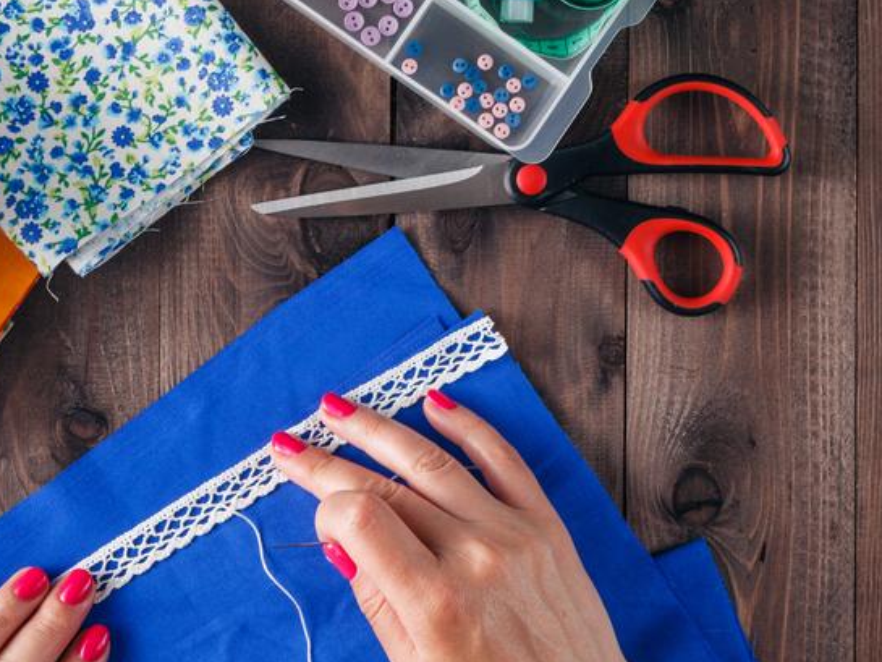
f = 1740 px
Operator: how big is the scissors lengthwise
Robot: 20.9 cm.
